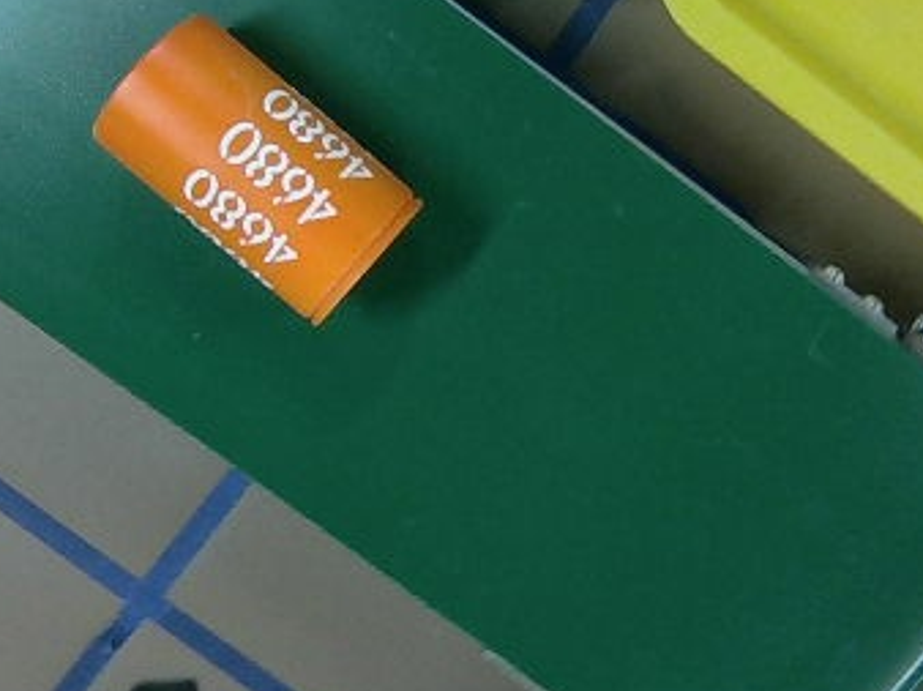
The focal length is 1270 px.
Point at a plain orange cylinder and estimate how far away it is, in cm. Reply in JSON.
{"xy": [203, 121], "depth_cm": 33.8}
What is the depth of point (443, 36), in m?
0.365
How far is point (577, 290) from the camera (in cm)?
37.6
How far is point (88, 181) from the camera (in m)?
0.376
